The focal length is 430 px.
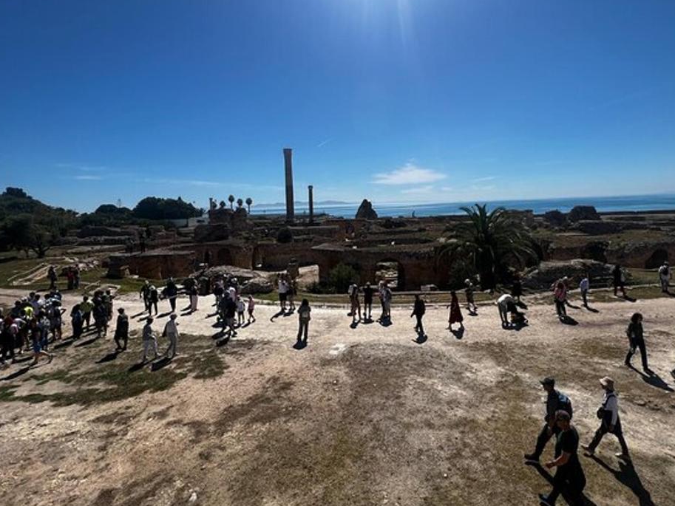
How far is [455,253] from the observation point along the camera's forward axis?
71.7 ft

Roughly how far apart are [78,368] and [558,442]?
11536 mm

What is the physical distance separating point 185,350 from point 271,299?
6.22 meters

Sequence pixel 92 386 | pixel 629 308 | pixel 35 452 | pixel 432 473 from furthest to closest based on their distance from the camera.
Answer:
pixel 629 308 → pixel 92 386 → pixel 35 452 → pixel 432 473

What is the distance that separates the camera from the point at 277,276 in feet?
79.0

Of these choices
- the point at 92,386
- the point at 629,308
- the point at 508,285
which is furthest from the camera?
the point at 508,285

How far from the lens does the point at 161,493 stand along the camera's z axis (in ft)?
20.3

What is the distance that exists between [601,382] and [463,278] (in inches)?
583

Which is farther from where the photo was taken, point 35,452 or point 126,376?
point 126,376

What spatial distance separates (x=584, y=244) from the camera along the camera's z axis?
27.6 meters

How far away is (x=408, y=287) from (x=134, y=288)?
14377 mm

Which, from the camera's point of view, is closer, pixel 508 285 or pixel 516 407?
pixel 516 407

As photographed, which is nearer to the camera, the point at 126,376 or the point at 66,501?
the point at 66,501

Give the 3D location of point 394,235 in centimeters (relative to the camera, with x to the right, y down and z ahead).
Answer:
(453, -137, 3355)

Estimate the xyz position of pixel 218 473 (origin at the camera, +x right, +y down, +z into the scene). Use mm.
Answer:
(-1748, 3273, 6515)

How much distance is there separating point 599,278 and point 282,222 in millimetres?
53230

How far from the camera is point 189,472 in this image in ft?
21.7

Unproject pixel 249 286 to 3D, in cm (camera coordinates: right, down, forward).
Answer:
(-386, 153, 1942)

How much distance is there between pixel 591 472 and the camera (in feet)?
19.5

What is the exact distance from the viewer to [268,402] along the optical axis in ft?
28.3

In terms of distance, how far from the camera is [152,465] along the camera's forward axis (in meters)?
6.91

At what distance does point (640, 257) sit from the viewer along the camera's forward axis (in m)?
26.6

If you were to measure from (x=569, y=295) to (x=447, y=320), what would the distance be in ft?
19.9
